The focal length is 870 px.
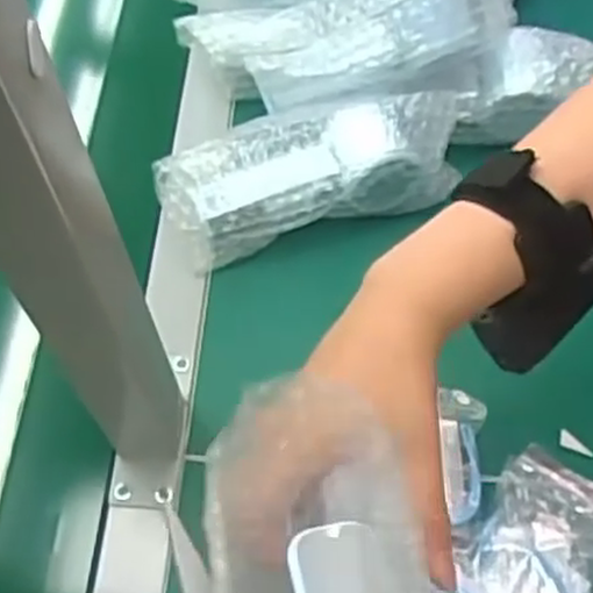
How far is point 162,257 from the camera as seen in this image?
579 mm

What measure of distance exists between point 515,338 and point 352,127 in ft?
0.725

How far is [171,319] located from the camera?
1.968ft

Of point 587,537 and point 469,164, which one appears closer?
point 587,537

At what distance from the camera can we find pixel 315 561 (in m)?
0.272

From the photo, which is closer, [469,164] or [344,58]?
[344,58]

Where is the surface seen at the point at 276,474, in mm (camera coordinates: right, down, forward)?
(-7, 60, 293)

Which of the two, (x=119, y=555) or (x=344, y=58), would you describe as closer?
(x=119, y=555)

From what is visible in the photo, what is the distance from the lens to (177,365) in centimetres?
55.5

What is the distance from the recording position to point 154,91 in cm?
168.5

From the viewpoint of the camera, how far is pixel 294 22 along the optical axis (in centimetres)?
58.5

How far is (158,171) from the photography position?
1.880ft

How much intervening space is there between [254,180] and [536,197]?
251 millimetres

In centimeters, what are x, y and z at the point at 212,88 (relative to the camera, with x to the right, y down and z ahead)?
(-6.4, -15.8, 65.2)

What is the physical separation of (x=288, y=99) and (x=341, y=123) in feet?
0.134

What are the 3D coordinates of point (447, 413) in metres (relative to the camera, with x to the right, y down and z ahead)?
(0.090, 0.070, 0.529)

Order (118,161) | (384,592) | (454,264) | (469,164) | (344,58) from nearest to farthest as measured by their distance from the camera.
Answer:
(384,592) → (454,264) → (344,58) → (469,164) → (118,161)

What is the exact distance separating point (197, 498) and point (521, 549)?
189 millimetres

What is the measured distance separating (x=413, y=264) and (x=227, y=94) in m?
0.337

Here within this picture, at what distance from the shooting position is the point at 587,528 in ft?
1.632

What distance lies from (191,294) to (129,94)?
120.3 centimetres

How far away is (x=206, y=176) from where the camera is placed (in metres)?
0.567

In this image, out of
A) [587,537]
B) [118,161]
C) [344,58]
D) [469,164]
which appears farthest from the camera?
[118,161]
